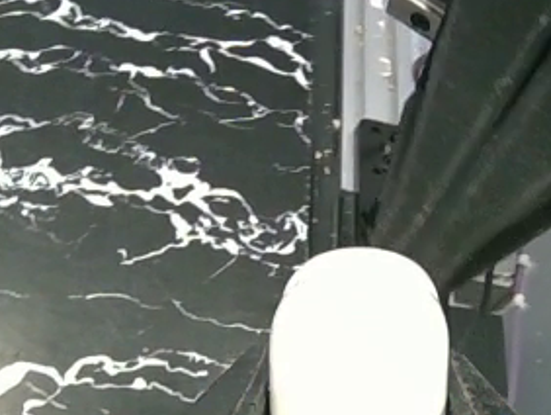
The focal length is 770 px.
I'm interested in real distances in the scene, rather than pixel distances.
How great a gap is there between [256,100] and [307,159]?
6.0 cm

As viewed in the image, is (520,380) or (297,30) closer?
(520,380)

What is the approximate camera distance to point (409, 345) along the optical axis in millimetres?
114

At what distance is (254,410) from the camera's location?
0.109 meters

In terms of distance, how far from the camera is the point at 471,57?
0.136m

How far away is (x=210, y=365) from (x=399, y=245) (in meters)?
0.344

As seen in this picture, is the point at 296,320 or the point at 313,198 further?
the point at 313,198

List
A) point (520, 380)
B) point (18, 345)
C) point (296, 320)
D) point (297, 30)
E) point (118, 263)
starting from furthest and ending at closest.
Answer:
point (297, 30), point (520, 380), point (118, 263), point (18, 345), point (296, 320)

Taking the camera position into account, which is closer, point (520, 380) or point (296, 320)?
point (296, 320)

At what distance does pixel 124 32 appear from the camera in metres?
0.591

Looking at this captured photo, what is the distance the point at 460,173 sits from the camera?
14.1 centimetres

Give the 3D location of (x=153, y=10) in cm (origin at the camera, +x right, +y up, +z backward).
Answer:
(-9.1, 14.8, -61.1)

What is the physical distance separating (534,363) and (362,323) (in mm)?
470

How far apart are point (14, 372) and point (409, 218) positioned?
0.353m

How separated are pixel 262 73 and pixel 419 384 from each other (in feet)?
1.689

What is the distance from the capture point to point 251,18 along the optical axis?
63.7cm

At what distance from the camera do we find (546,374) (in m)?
0.537

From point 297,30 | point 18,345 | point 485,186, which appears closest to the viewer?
point 485,186

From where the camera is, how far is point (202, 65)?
0.596 meters

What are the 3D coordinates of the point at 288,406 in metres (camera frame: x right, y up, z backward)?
(0.002, -0.030, -0.114)

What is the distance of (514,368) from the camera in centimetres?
53.3

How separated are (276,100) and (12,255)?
0.747 feet

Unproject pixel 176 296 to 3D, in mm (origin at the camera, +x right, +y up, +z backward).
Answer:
(-61, -57, -492)
